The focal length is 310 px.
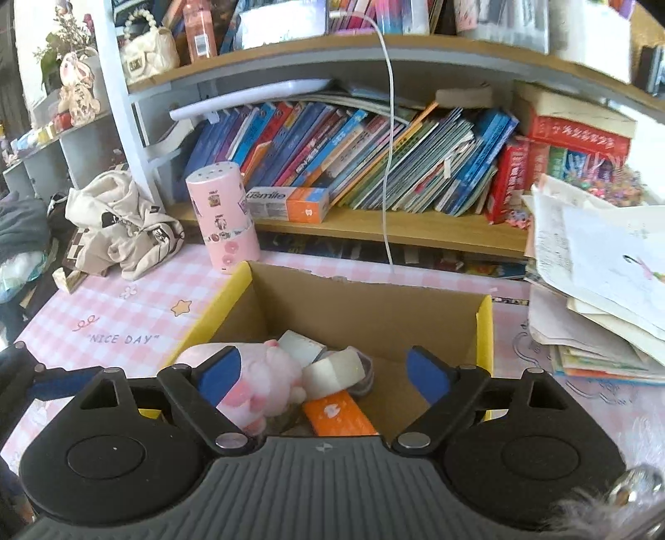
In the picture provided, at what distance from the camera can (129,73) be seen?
38.6 centimetres

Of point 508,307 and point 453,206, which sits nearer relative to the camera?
point 508,307

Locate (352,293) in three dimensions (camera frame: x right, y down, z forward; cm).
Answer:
(2.8, 1.5, 28.9)

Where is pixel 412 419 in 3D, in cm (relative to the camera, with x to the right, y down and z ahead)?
(9.1, 14.5, 28.3)

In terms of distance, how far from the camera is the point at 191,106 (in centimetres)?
38.3

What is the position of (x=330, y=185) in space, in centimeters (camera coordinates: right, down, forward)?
(1.4, -16.1, 52.6)

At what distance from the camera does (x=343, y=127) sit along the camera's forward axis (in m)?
0.441

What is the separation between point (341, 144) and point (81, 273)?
616mm

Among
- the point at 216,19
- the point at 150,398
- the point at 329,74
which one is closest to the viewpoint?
the point at 150,398

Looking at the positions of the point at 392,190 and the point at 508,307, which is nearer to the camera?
the point at 508,307

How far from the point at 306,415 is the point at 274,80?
63.7cm

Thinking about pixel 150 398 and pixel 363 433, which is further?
pixel 363 433

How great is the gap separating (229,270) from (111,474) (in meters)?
0.464

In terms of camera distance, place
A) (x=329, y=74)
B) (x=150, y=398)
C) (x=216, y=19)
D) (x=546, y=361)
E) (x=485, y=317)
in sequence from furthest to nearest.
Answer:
(x=329, y=74)
(x=216, y=19)
(x=546, y=361)
(x=485, y=317)
(x=150, y=398)

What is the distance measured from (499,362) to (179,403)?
0.360 metres

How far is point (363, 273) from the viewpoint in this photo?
464 mm

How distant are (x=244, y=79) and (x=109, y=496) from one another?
30.11 inches

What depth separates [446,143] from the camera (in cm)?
41.4

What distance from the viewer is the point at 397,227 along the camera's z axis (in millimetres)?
481

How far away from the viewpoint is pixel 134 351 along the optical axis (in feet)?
1.255

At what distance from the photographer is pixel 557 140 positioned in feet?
1.134

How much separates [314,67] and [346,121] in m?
0.196

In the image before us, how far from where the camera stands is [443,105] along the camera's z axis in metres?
0.401
